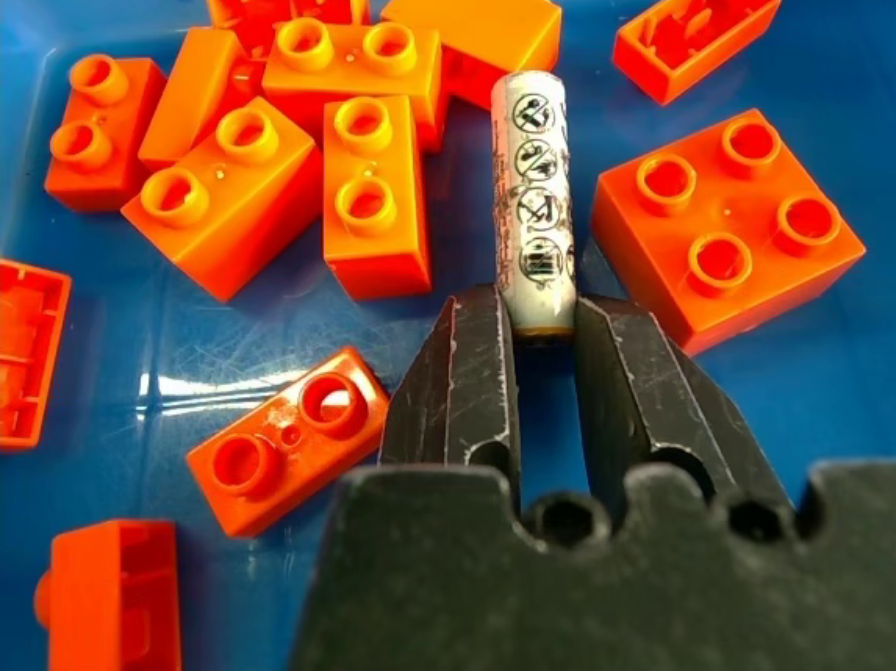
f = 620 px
(1) What is the depth value of the small two-stud brick at (286,438) (centimeters)? Say it as you would aloud.
Solution: Nine centimetres.
(2) What is the depth value of the square four-stud brick at (723,229) (centimeters)? Say it as you would aloud.
Solution: Nine centimetres.
(3) depth of the single battery at (530,226)
Answer in centimeters. Say it as you would aloud.
Solution: Eleven centimetres.
